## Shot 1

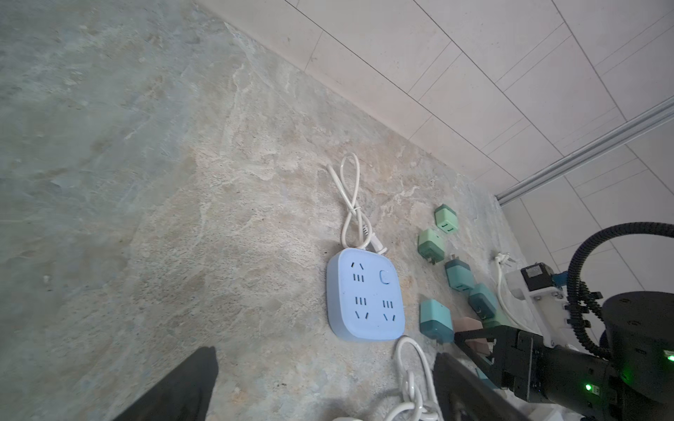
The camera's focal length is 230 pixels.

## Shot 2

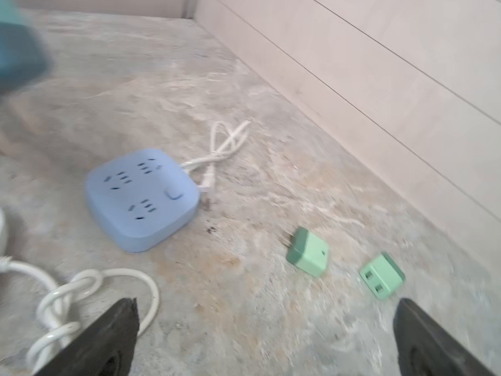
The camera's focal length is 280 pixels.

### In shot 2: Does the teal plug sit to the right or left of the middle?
right

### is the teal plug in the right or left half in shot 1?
right

